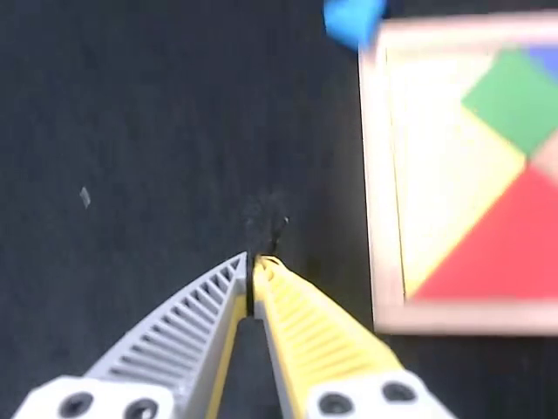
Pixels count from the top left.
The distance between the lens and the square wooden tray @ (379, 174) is 16 centimeters.
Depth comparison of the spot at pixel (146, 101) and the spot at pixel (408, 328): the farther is the spot at pixel (146, 101).
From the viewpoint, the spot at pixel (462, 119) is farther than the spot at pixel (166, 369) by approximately 8 centimeters.
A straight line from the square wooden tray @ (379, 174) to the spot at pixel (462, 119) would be 4 centimeters long.
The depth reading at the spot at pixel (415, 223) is 16 centimeters.
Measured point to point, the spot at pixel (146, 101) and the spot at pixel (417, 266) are 14 centimeters apart.
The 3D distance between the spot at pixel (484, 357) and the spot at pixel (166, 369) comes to 12 centimeters.
